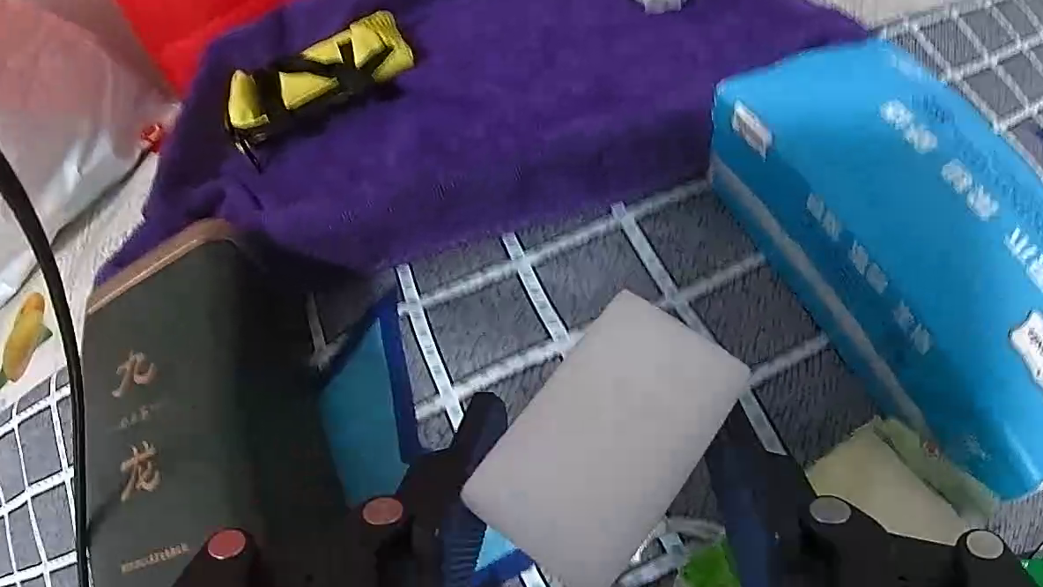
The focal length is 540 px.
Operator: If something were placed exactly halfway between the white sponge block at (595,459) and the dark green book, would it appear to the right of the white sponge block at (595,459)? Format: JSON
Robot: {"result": "no"}
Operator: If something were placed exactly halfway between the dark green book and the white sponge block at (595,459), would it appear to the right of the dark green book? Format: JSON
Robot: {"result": "yes"}
